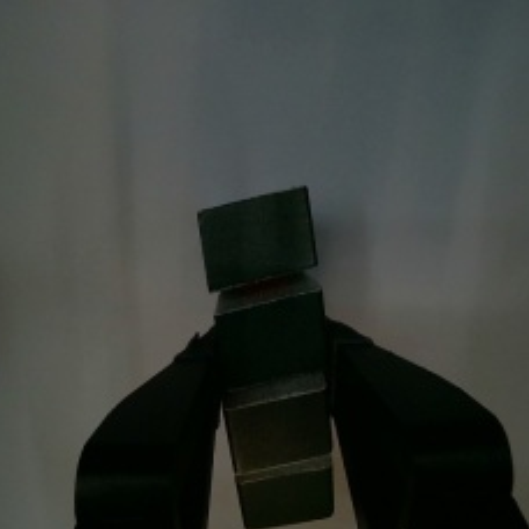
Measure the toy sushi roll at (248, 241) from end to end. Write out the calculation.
True size: about 3.5 cm
Opposite edges: (203, 251), (311, 228)
Size in the image = sqrt((311 - 203)^2 + (251 - 228)^2) = 110 px
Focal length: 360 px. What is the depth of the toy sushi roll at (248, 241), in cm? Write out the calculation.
Depth = focal length * true size / size in the image = 360 * 3.5 / 110 = 11.5 cm
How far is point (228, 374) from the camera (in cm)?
11.4
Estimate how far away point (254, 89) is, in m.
0.176
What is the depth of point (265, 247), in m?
0.116
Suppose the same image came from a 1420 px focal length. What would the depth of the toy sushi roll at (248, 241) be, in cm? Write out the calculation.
Depth = focal length * true size / size in the image = 1420 * 3.5 / 110 = 45.2 cm
